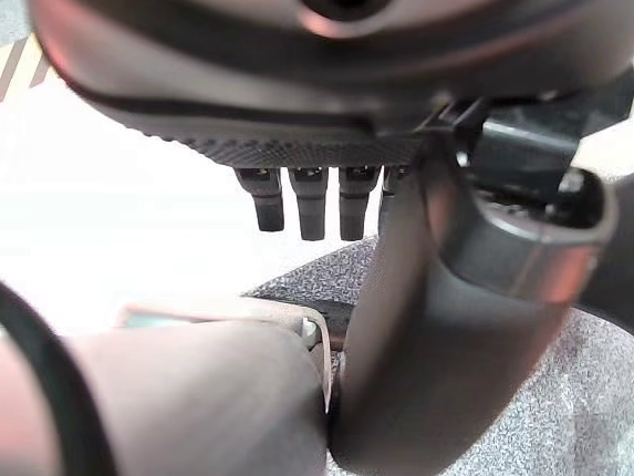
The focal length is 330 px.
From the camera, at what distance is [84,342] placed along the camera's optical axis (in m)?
0.095

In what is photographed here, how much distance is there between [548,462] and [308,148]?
682 millimetres

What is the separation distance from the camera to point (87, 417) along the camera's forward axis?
7.2 cm

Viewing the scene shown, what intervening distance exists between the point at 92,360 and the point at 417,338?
81mm

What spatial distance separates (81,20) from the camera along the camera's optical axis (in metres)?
0.050

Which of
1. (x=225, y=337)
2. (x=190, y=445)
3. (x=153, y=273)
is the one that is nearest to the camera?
(x=190, y=445)

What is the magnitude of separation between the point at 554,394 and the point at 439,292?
629 mm

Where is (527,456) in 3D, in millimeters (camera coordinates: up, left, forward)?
(-346, -333, 505)

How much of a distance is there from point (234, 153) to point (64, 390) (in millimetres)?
65

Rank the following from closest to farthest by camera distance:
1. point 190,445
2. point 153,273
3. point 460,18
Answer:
point 460,18 < point 190,445 < point 153,273

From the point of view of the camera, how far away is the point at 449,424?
0.259 ft

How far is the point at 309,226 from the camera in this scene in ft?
0.624

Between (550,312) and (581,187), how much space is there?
0.023 m

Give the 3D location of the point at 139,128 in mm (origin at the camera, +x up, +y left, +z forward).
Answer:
(22, 35, 69)

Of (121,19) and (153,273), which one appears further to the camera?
(153,273)

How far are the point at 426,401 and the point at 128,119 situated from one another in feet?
0.286

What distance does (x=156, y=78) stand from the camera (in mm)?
58

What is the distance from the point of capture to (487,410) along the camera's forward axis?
0.247 ft

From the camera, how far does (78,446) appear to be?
0.067 metres

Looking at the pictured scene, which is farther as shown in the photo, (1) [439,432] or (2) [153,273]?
(2) [153,273]

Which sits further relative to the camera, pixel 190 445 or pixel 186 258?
pixel 186 258

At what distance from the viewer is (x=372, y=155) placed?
0.244 feet

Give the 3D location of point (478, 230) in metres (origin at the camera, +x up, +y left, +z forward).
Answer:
(0.001, -0.027, 0.054)
